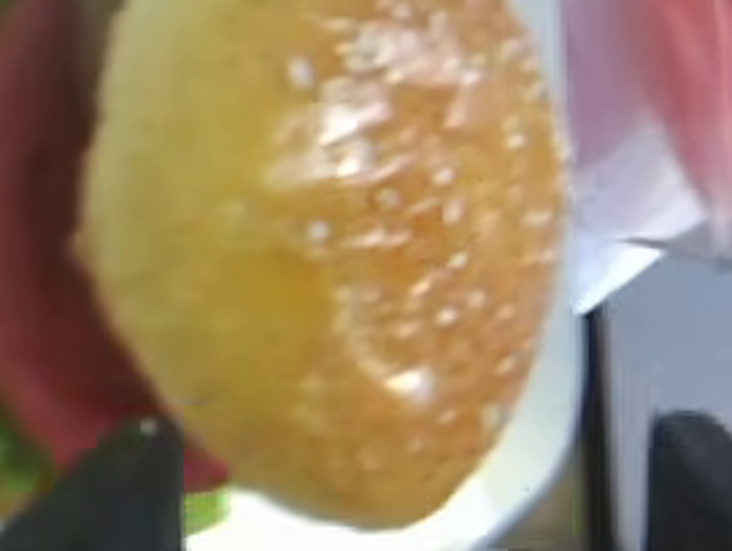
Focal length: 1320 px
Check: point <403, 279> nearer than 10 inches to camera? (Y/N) Y.
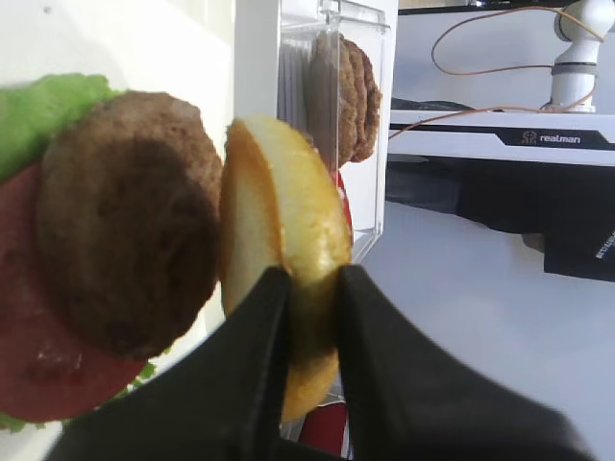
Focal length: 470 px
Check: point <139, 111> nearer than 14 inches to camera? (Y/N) Y.
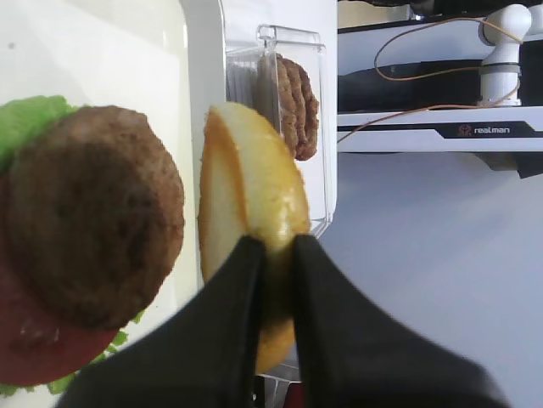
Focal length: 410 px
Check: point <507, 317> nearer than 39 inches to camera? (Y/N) N.
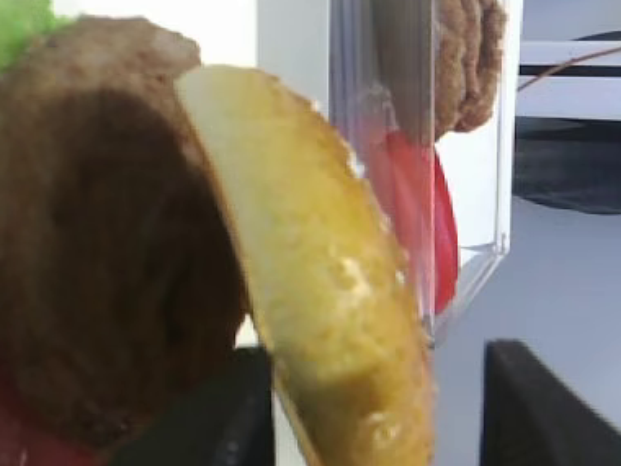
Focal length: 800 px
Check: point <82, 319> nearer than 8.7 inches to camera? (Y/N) Y.
